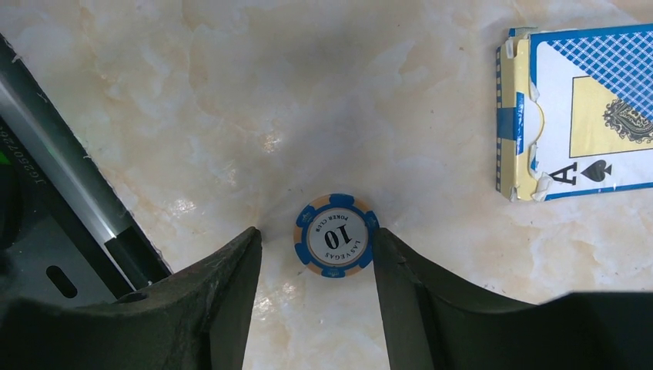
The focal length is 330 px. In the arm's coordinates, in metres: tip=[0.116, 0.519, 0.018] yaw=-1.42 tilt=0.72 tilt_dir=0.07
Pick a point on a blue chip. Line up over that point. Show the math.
Blue chip: pixel (336, 223)
Where the gripper would land: (317, 230)
Error right in the picture ≈ 0.009 m
Error up in the picture ≈ 0.003 m
Picture right, in the arm's axes = (cos(yaw), sin(yaw)) = (cos(-1.42), sin(-1.42)) = (0.150, -0.989)
Picture up, in the arm's axes = (-sin(yaw), cos(yaw)) = (0.989, 0.150)
Move = error right · picture right + error up · picture up = 0.009 · (0.150, -0.989) + 0.003 · (0.989, 0.150) = (0.004, -0.008) m
Target = tip + move = (0.116, 0.519) + (0.004, -0.008) = (0.120, 0.511) m
Distance to move = √(0.004² + (-0.008)²) = 0.009 m
Already lined up (within 0.02 m)? 0.009 < 0.02, so yes
